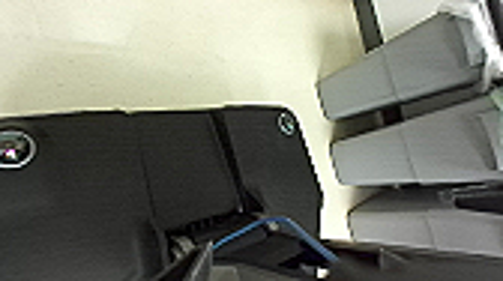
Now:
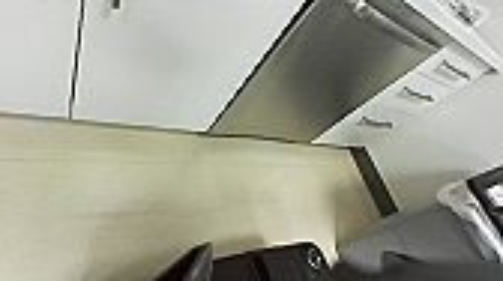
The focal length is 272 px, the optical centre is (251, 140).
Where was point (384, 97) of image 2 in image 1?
out of view
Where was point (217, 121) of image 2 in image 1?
out of view
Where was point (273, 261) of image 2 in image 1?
[234, 120]
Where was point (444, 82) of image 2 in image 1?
out of view
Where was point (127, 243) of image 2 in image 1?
[62, 90]
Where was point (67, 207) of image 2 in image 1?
out of view
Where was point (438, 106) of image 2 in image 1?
out of view
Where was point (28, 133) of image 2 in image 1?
out of view
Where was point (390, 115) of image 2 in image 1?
out of view
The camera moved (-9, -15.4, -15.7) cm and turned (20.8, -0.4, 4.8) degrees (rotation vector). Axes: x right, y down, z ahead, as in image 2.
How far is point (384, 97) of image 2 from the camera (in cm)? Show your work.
Same point in image 1: out of view, so can't triangulate
Depth by eye ~ 121.0 cm
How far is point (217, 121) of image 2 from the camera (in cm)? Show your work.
Same point in image 1: out of view, so can't triangulate
Depth by eye ~ 107.9 cm
